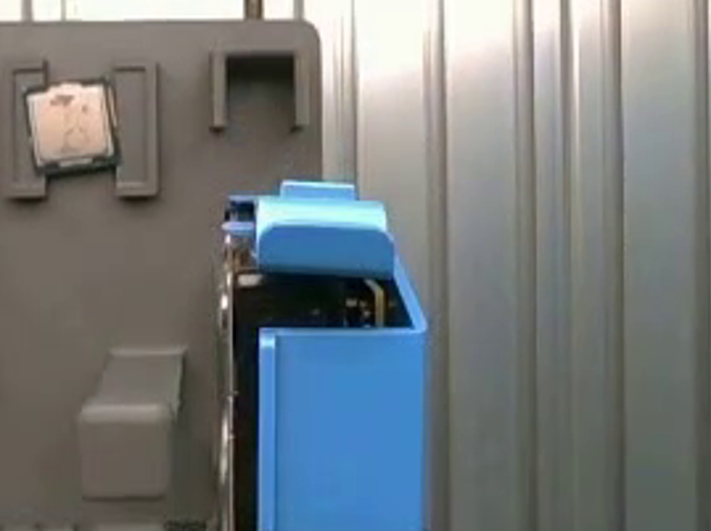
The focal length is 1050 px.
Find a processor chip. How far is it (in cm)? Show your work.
Pixel: (72, 117)
Endpoints: (68, 82), (77, 169)
Size in pixels = sqrt((77 - 68)^2 + (169 - 82)^2) = 87 px
Real size ≈ 3.7 cm
Depth = focal length * real size / size in pixels = 1050 * 3.7 / 87 = 44.7 cm
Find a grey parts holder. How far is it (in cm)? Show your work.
Pixel: (30, 310)
Endpoints: (79, 25), (86, 521)
Size in pixels = sqrt((86 - 79)^2 + (521 - 25)^2) = 496 px
Real size ≈ 21.6 cm
Depth = focal length * real size / size in pixels = 1050 * 21.6 / 496 = 45.7 cm
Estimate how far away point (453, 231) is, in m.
0.47
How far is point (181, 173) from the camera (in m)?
0.45
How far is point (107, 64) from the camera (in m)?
0.45
